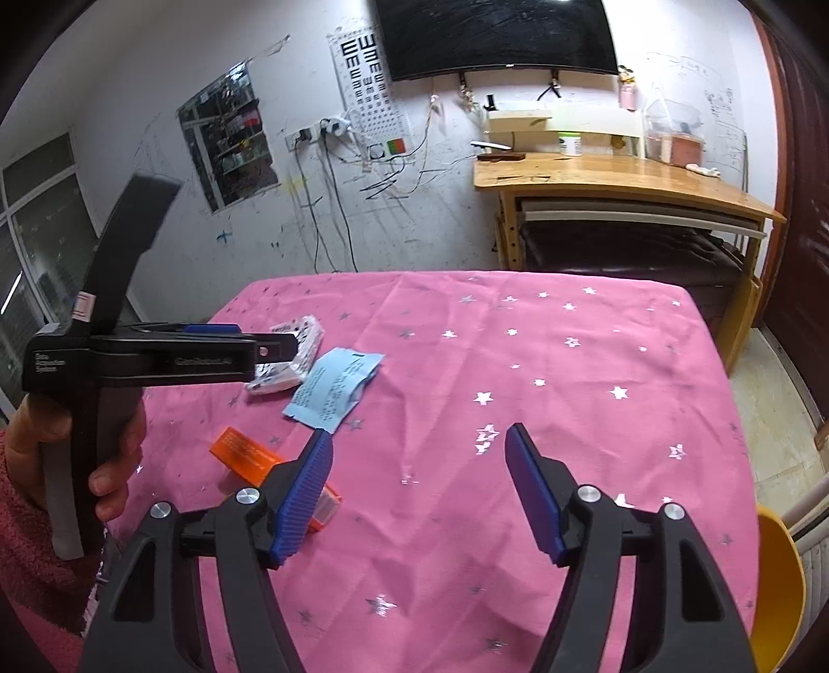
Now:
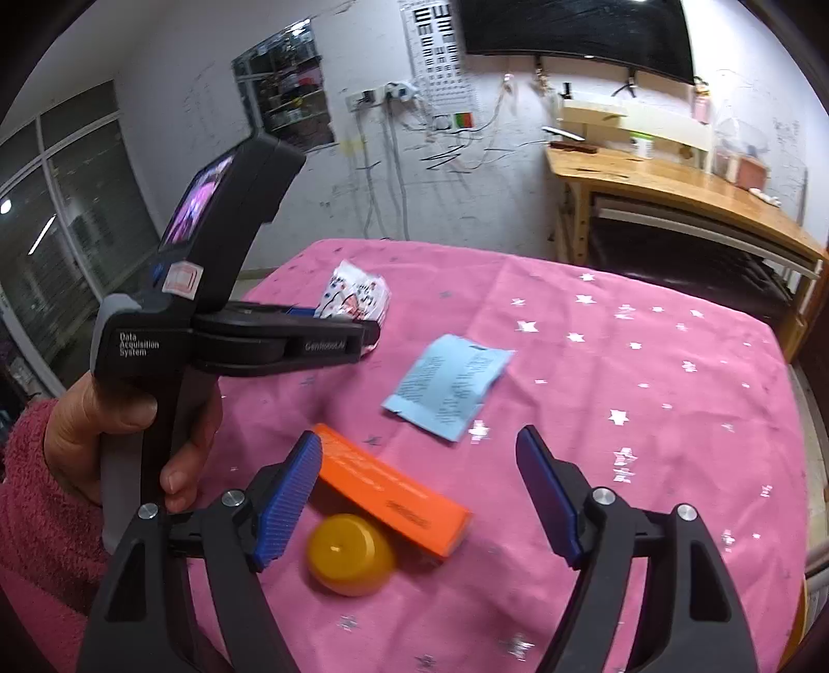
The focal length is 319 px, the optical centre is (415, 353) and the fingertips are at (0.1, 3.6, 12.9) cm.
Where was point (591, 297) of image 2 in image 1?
[472, 296]
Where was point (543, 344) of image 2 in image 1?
[418, 344]
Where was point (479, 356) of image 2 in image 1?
[356, 362]
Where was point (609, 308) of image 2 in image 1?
[491, 302]
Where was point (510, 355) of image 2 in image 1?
[383, 357]
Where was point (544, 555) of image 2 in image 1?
[405, 523]
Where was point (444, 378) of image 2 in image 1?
[325, 383]
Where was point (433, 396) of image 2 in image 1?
[317, 400]
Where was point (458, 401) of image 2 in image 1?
[334, 401]
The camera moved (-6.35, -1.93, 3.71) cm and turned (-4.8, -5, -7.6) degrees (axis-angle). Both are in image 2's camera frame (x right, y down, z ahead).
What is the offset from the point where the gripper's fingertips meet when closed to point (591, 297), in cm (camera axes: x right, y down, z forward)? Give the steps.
In image 1: (472, 296)
Lens distortion: too large to triangulate
Depth by eye ≈ 24.0 cm
Right of the camera ≈ 15.1 cm
Down from the camera ≈ -4.8 cm
Offset = (right, down, depth) - fingertips = (15.1, -4.8, 24.0) - (0.1, 3.6, 12.9) = (15.0, -8.4, 11.1) cm
Between the fingers? no
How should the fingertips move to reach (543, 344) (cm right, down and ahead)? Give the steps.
In image 1: (418, 344)
Lens distortion: too large to triangulate
Depth by eye ≈ 21.2 cm
Right of the camera ≈ 9.0 cm
Down from the camera ≈ -0.6 cm
Offset = (right, down, depth) - fingertips = (9.0, -0.6, 21.2) - (0.1, 3.6, 12.9) = (8.9, -4.2, 8.3) cm
Between the fingers? no
